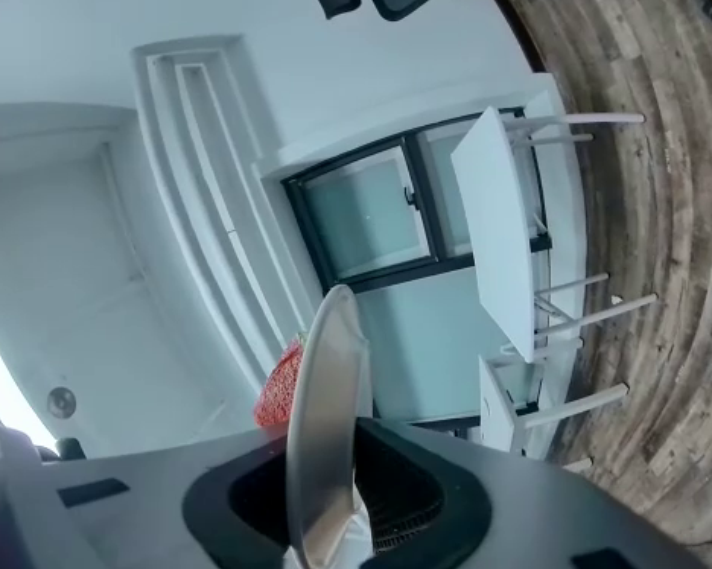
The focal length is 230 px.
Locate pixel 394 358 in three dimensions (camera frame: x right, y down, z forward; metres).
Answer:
(0.347, 0.644, 1.942)

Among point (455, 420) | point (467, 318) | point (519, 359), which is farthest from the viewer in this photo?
point (455, 420)

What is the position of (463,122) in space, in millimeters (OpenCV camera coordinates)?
(685, -1042, 1267)

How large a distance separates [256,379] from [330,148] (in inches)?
53.86

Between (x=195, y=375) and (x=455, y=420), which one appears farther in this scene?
(x=455, y=420)

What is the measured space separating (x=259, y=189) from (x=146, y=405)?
6.120ft

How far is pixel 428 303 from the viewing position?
171.6 cm

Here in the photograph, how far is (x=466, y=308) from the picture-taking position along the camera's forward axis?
5.485ft

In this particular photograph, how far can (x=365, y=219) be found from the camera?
1.598m

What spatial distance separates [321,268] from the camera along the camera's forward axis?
5.556ft

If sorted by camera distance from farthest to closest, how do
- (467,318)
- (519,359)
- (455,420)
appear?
1. (455,420)
2. (467,318)
3. (519,359)

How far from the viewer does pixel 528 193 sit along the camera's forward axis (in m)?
1.325

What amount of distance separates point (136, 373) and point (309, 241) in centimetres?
173.7

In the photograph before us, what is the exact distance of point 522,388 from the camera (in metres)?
1.817

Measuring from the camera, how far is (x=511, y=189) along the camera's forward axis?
0.575 m

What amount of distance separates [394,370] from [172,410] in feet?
6.632

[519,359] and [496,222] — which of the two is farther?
[519,359]

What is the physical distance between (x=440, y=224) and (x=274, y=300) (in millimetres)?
1236

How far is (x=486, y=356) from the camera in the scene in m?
1.777

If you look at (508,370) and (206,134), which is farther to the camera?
(508,370)

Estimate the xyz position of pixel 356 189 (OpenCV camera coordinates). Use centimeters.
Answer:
(0.9, -65.2, 153.6)

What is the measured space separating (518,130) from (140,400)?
2.677 metres

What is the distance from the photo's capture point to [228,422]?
191.5 cm
